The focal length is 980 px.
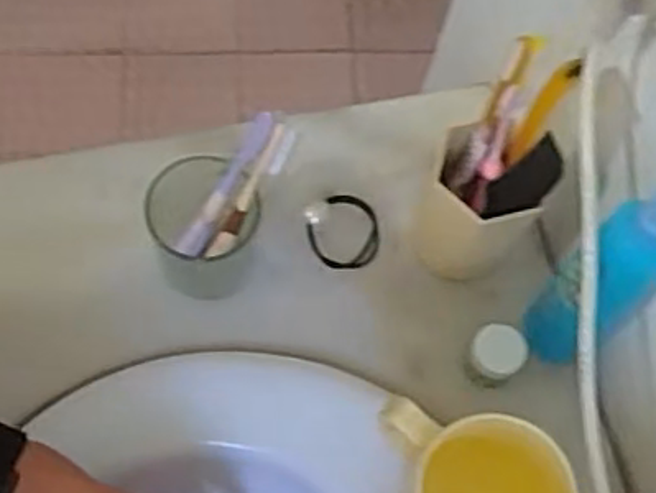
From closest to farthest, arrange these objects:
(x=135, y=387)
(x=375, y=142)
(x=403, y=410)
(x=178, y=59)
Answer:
(x=403, y=410) < (x=135, y=387) < (x=375, y=142) < (x=178, y=59)

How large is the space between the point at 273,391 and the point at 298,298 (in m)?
0.069

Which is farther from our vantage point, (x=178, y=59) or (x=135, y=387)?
(x=178, y=59)

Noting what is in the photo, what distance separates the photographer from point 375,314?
0.679 meters

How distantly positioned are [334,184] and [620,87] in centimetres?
21.5

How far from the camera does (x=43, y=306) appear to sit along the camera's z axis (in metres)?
0.656

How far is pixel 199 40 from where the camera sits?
1736 millimetres

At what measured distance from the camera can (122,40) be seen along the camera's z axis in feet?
5.674

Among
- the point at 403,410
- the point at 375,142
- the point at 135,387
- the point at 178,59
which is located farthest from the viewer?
the point at 178,59

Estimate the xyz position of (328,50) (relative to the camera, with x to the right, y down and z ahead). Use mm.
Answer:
(0, -343, 1717)

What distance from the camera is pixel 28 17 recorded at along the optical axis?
171.4 centimetres

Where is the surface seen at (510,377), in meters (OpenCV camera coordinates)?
(0.122, 0.088, 0.657)

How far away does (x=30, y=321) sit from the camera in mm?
653

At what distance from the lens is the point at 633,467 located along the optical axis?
596mm

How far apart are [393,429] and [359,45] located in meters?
1.254

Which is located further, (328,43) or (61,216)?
(328,43)

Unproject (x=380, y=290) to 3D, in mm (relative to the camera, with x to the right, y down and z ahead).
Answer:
(37, 31, 687)

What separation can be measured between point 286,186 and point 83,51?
1.083m

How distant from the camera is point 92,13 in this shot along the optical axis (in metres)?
1.743

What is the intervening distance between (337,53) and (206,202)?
3.685 ft

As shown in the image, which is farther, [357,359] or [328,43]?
[328,43]

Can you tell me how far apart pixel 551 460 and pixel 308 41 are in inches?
51.11

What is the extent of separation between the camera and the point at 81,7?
1750mm
